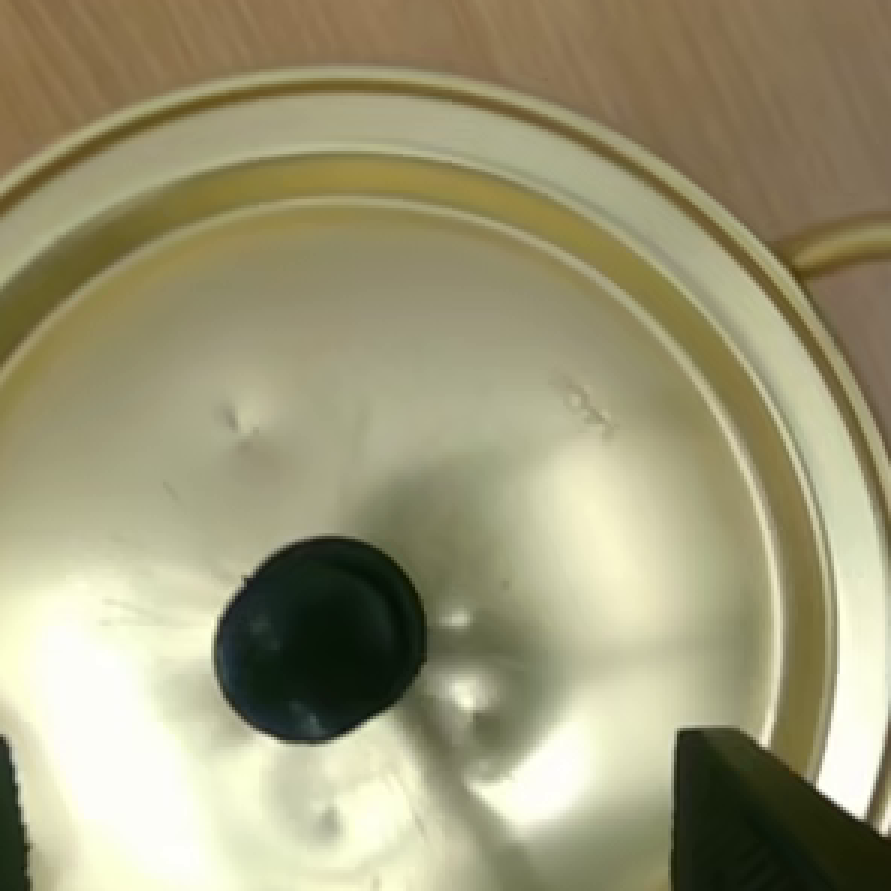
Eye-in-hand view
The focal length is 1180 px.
Edge to edge, the black knob near (320, 633) spans 0.029 meters.
Out of the black knob near (320, 633) and the round golden lid near (341, 459), closest to the camera is the black knob.
